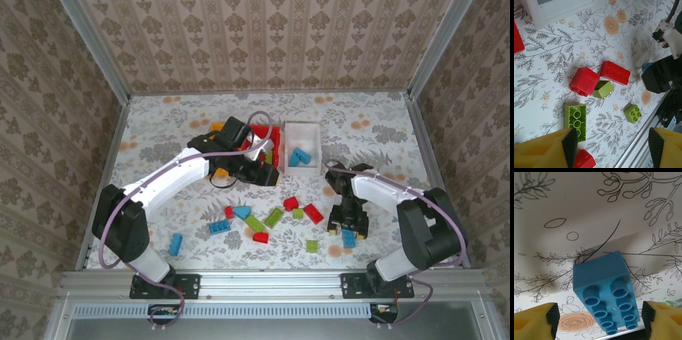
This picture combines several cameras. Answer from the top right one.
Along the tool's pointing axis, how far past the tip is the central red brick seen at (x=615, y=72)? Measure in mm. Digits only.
190
